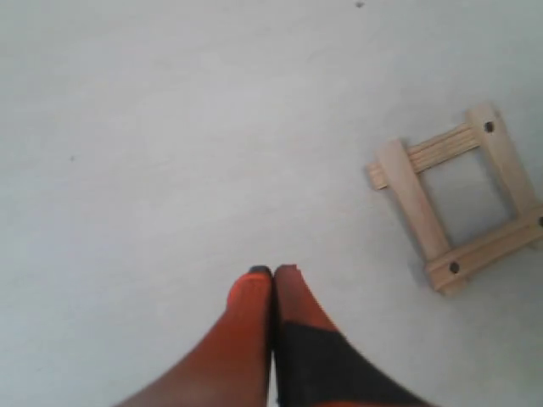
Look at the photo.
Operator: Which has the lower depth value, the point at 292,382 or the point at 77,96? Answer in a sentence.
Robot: Of the point at 292,382 and the point at 77,96, the lower depth value goes to the point at 292,382.
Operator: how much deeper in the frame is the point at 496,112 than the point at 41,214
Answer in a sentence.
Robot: With the point at 41,214 set to zero depth, the point at 496,112 sits at 0.063 metres.
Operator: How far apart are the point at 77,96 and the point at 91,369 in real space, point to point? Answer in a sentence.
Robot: The actual distance between the point at 77,96 and the point at 91,369 is close to 0.165 metres.
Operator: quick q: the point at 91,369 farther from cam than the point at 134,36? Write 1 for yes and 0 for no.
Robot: 0
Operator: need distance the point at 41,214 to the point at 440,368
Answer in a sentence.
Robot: The 3D distance between the point at 41,214 and the point at 440,368 comes to 0.269 metres.
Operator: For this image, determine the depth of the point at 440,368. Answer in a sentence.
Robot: Relative to the camera, the point at 440,368 sits at a depth of 0.275 metres.
